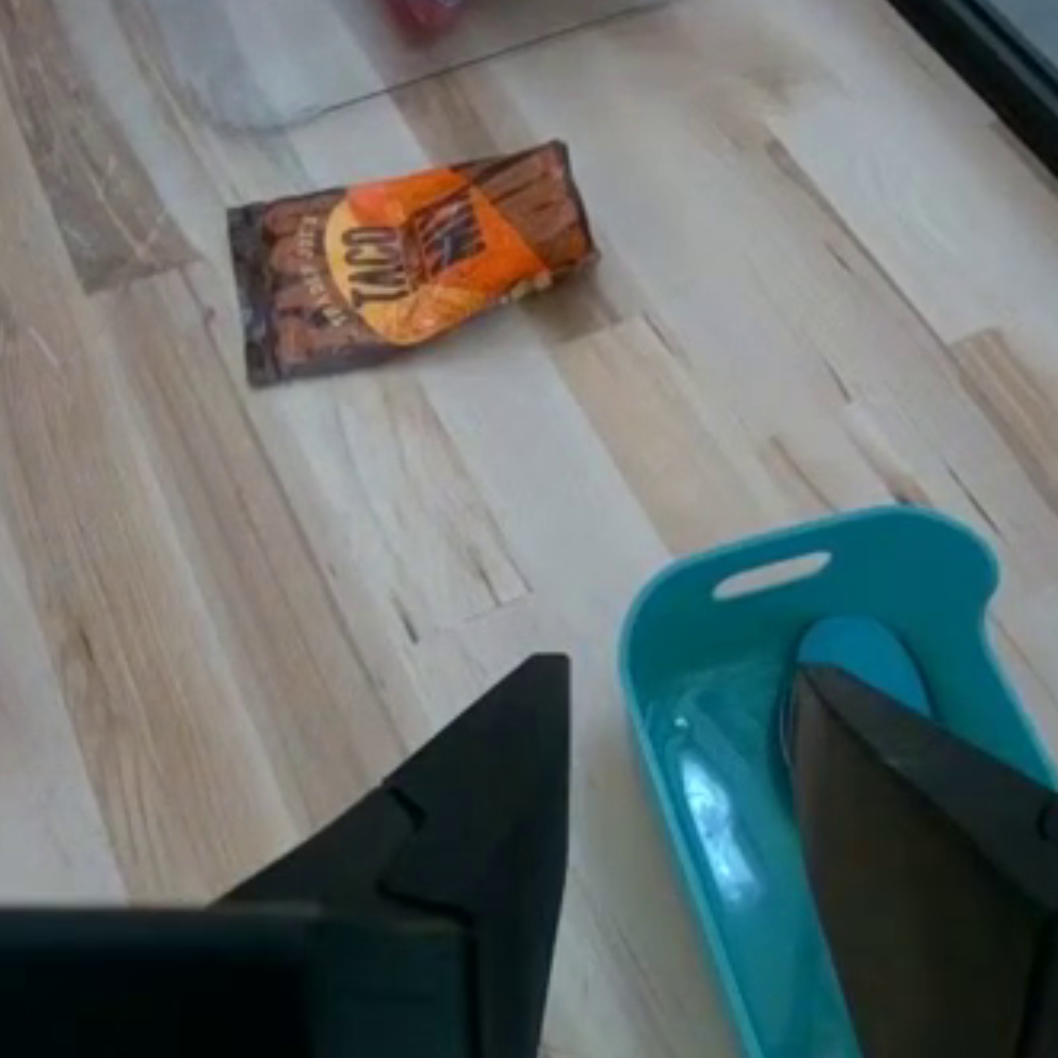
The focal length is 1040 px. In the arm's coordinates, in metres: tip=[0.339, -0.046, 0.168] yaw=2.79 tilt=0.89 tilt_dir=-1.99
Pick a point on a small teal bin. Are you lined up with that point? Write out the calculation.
Small teal bin: at (912, 573)
Going straight down, the gripper lands at: (576, 949)
Gap right in the image ~ 0.087 m
Gap up in the image ~ 0.090 m
Image right, in the arm's axes = (cos(yaw), sin(yaw)) = (cos(2.79), sin(2.79)) = (-0.939, 0.344)
Image up, in the arm's axes = (-sin(yaw), cos(yaw)) = (-0.344, -0.939)
Move = gap right * image right + gap up * image up = 0.087 * (-0.939, 0.344) + 0.090 * (-0.344, -0.939) = (-0.113, -0.055) m
New position = tip + move = (0.339, -0.046) + (-0.113, -0.055) = (0.226, -0.101) m
Length of the move = sqrt((-0.113)**2 + (-0.055)**2) = 0.126 m
Lined up (within 0.02 m)? 0.126 >= 0.02, so no
